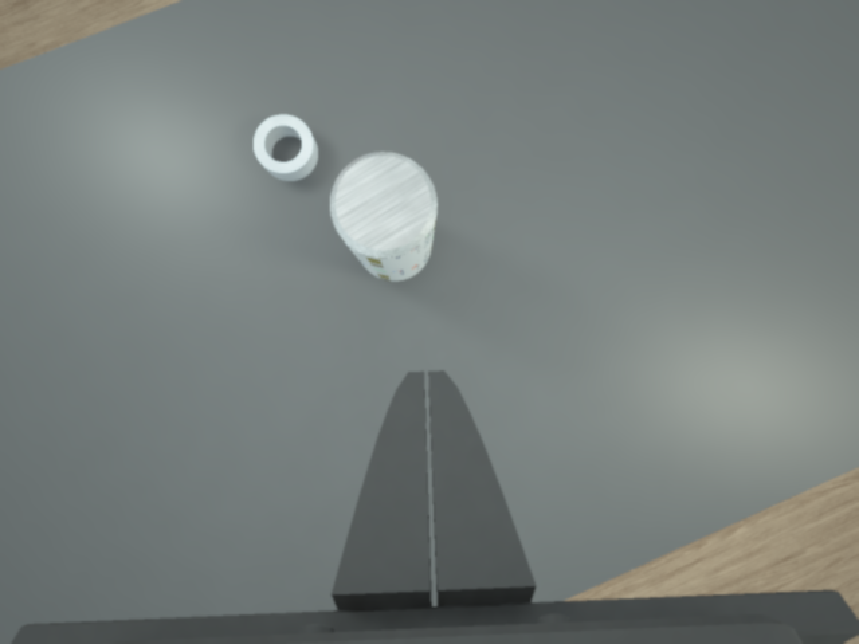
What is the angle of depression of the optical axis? 88 degrees
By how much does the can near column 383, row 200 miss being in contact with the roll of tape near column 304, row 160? 66 millimeters
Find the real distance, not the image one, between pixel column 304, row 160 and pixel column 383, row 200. 144 millimeters
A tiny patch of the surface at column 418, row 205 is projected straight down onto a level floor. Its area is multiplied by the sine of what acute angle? 90 degrees
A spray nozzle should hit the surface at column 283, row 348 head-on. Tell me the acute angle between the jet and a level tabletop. 90 degrees
